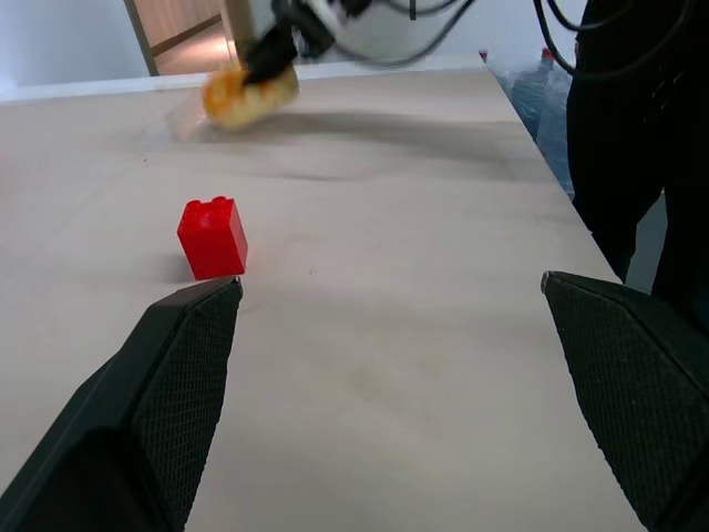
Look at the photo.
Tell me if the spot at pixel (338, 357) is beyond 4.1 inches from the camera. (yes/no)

yes

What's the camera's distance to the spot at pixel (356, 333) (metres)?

0.228 metres

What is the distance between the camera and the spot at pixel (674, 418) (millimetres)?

61 millimetres

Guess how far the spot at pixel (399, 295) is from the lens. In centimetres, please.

24.8 centimetres

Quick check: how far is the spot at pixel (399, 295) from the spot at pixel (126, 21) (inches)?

45.4 inches

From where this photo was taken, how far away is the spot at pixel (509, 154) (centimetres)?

38.2 centimetres

